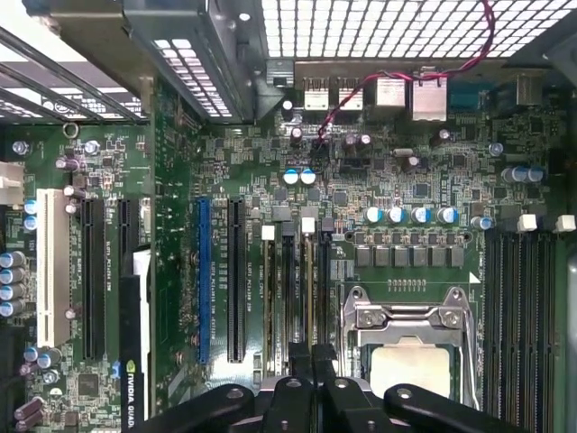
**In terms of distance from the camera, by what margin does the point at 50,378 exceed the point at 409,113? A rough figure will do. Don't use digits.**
three centimetres

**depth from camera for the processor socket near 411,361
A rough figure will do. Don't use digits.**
nineteen centimetres

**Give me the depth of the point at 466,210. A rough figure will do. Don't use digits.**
twenty centimetres

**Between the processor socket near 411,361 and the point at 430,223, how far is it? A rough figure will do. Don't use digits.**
eight centimetres

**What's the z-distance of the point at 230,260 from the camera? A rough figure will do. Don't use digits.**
twenty centimetres

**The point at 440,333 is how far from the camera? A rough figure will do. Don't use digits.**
twenty centimetres

